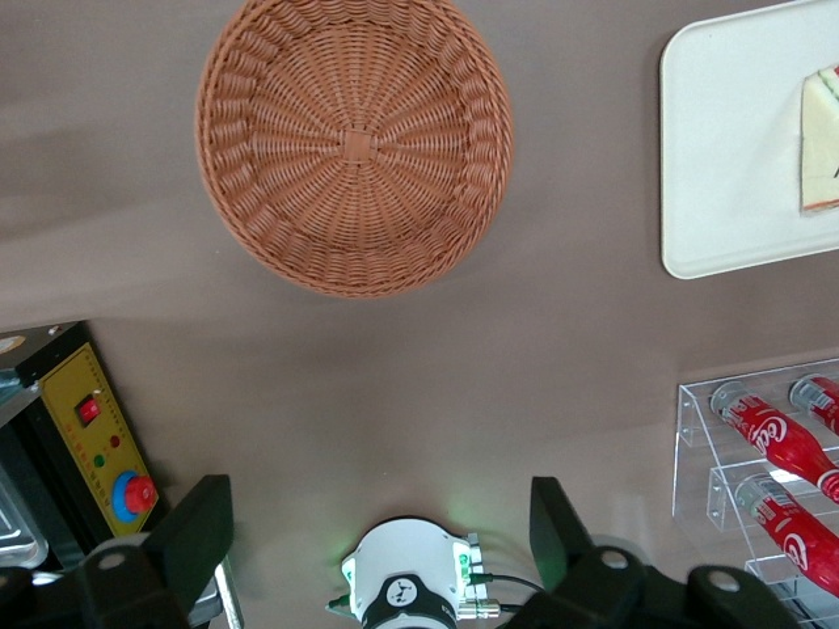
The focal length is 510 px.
- Which side of the fingers is the round brown wicker basket seen at [354, 131] on, and how far over in millimeters? Use a full sentence.
- With respect to the gripper tips, the lateral displacement of the round brown wicker basket seen at [354, 131] is 54 mm left.
- Tell me how much farther the gripper must advance to line up with the round brown wicker basket seen at [354, 131]. I need it in millimeters. Use a full sentence.
- Looking down the gripper's axis, the fingertips are behind the round brown wicker basket seen at [354, 131] by 375 mm.
